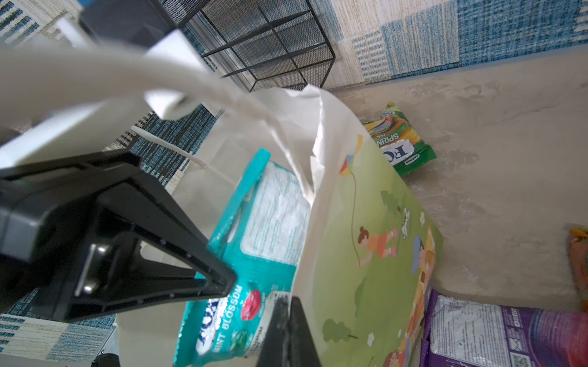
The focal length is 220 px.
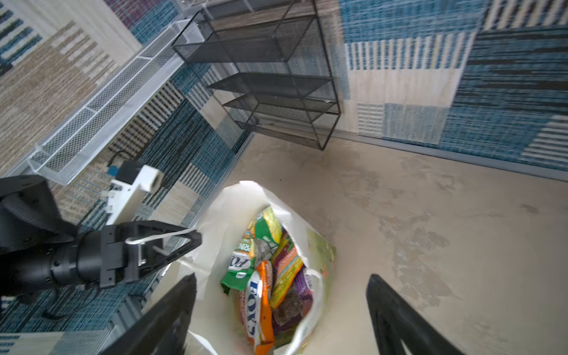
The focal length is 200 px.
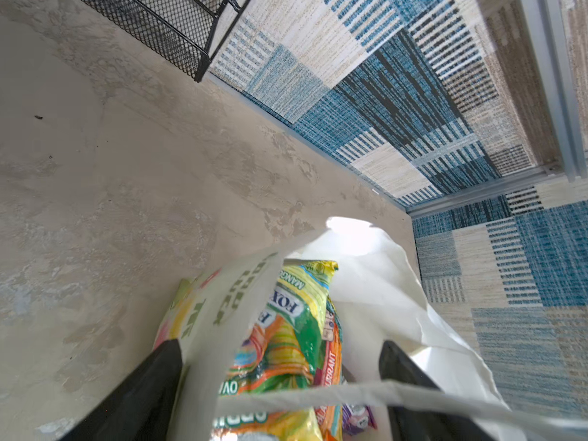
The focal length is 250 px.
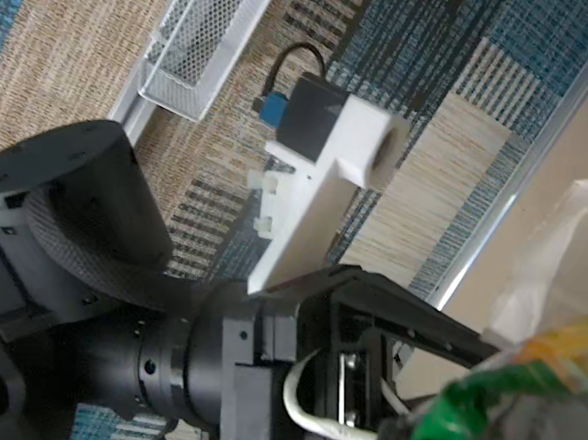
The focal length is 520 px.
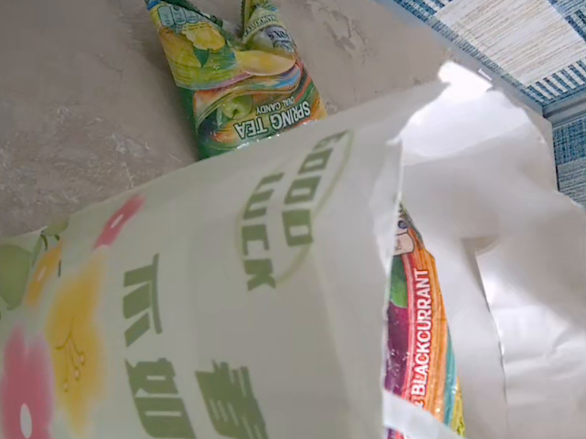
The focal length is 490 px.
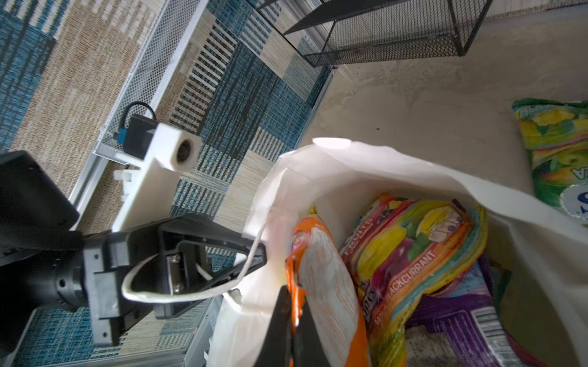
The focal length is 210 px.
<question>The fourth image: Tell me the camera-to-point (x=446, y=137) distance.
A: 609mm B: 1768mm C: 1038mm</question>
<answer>A</answer>
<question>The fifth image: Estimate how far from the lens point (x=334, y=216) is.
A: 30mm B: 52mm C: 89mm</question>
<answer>C</answer>
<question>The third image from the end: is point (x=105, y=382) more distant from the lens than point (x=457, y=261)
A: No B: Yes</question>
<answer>A</answer>
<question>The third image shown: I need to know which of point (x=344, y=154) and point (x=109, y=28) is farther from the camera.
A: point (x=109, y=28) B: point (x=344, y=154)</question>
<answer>B</answer>
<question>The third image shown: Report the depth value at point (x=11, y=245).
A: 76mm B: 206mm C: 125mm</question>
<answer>B</answer>
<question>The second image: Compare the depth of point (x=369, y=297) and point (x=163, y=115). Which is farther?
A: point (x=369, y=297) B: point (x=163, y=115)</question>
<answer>B</answer>
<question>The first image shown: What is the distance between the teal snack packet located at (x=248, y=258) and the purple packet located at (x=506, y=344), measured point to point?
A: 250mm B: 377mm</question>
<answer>A</answer>
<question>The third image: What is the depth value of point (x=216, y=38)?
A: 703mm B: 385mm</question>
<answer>B</answer>
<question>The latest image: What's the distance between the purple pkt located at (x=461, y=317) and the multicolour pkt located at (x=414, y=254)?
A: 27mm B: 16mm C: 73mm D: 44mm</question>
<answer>D</answer>
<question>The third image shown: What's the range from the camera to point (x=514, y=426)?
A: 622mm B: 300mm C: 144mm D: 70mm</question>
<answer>D</answer>
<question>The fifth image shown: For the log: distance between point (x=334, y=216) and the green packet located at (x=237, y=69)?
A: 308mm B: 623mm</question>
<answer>A</answer>
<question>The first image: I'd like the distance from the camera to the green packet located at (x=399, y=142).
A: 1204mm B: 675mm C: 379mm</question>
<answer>C</answer>
